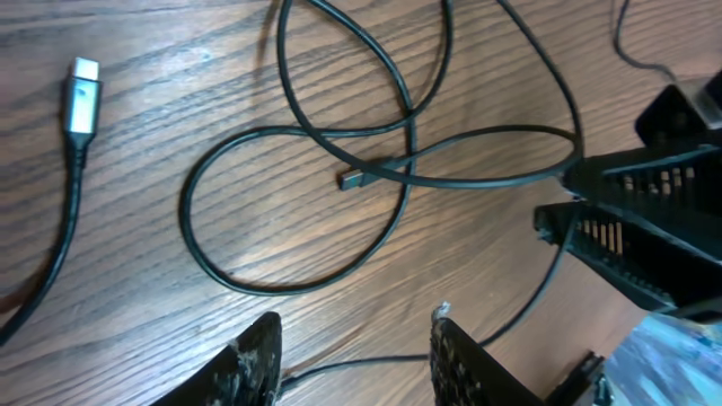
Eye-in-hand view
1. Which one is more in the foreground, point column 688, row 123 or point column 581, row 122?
point column 688, row 123
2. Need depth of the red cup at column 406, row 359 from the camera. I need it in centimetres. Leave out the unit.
Not in the image
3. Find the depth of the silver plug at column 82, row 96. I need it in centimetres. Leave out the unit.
13.7
